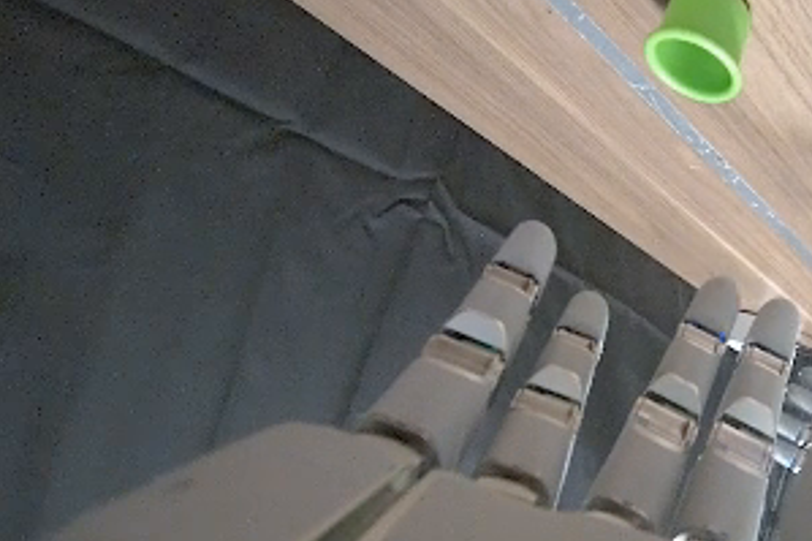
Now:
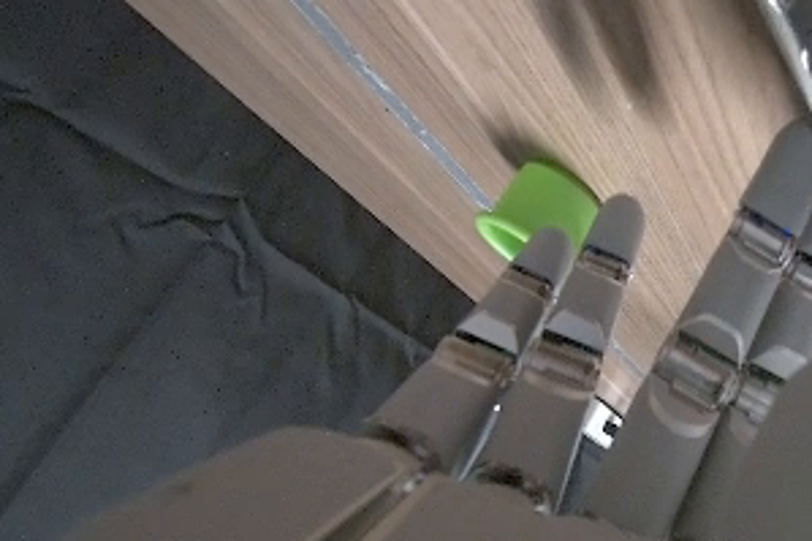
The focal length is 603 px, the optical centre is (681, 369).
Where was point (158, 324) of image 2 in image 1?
[402, 295]
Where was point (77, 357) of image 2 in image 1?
[356, 329]
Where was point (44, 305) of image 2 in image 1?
[329, 291]
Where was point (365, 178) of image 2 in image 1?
[527, 122]
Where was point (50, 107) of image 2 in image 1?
[303, 131]
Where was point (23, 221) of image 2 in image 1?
[304, 226]
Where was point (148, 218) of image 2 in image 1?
[379, 208]
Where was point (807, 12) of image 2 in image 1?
out of view
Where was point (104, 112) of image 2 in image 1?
[336, 127]
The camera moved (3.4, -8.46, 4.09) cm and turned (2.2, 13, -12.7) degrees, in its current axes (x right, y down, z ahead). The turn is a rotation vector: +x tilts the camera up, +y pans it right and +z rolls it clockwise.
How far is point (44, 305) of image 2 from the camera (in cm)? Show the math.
Match in image 1: (329, 291)
Lens distortion: small
Corrected for the turn = (329, 291) rotated by (-2.2, -13, 12.7) degrees = (148, 197)
Parallax in y = 197 - 305 = -108 px
Pixels from centre = 197 - 369 = -172 px
Depth = (focal length × move down - pixels from centre × move ahead) / parallax = (603 × (-8.46) - (-172) × 4.09) / (-108) = (-5101.38 - (-703.48)) / (-108) = -4397.9 / (-108) = 40.7 cm
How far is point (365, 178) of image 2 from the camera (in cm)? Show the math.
Match in image 1: (527, 122)
Lens distortion: small, but non-square pixels can throw off triangulation
Depth ≈ 46.0 cm
